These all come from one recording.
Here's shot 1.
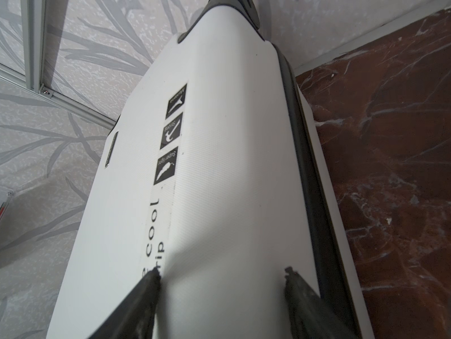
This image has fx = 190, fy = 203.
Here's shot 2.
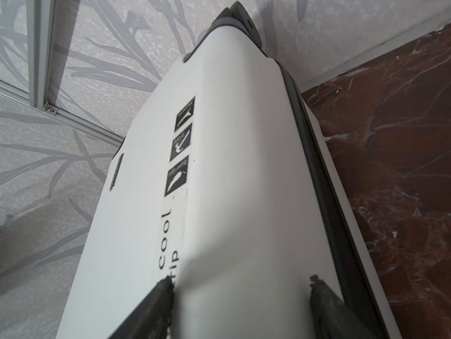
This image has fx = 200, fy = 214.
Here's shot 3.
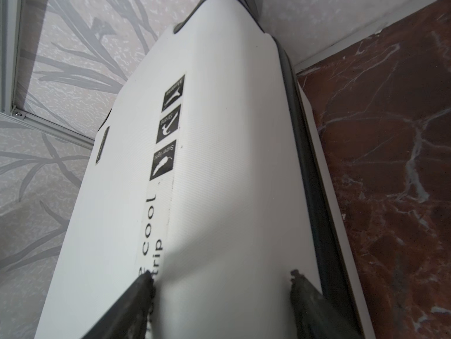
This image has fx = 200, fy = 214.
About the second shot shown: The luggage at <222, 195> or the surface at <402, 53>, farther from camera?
the surface at <402, 53>
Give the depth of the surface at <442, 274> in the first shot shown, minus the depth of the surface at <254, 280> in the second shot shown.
8.9 cm
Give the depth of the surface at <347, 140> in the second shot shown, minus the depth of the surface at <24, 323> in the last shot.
-29.1 cm
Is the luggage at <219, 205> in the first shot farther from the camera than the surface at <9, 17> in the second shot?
no
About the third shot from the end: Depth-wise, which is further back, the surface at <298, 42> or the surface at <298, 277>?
the surface at <298, 42>
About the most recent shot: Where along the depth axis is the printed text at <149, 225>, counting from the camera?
about 11.7 cm
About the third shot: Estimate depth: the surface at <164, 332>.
about 8.4 cm
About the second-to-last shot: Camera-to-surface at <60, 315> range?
about 64.4 cm
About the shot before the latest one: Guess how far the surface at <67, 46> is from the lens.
about 46.6 cm
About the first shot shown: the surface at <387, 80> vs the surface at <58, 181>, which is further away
the surface at <58, 181>
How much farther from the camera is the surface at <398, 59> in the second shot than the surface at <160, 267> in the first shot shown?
16.5 cm
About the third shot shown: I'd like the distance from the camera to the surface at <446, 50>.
about 23.0 cm
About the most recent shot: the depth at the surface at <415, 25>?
about 25.8 cm
